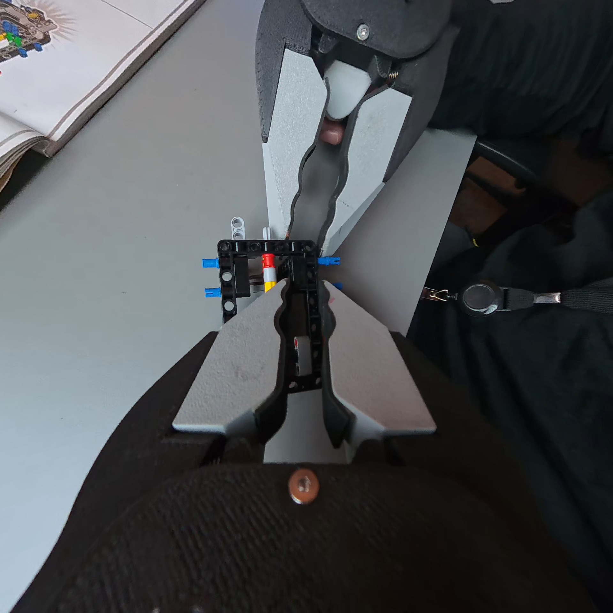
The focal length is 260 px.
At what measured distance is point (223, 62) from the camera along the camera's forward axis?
223mm

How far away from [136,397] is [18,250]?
0.364 feet

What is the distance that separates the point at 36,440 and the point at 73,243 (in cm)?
11.1

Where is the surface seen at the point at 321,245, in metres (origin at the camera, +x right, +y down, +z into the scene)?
(0.009, -0.037, 0.158)

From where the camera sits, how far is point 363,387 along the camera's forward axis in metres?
0.074

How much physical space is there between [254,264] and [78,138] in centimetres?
15.0

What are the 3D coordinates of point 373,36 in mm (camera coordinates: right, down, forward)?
(31, -125, 119)

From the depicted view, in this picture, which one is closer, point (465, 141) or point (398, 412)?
point (398, 412)

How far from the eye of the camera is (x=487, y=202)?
127.7cm

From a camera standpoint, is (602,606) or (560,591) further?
(602,606)

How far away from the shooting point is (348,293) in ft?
0.646

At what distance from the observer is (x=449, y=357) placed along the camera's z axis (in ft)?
0.777

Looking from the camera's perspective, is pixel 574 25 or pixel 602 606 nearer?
pixel 602 606

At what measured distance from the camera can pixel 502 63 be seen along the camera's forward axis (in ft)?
0.716

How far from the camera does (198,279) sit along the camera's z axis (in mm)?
172

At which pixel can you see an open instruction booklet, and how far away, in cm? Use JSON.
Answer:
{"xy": [83, 76], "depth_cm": 18.2}

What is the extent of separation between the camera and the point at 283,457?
0.157m

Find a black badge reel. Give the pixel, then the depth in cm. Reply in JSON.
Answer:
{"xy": [479, 298], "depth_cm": 21.7}

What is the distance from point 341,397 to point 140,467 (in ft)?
0.161
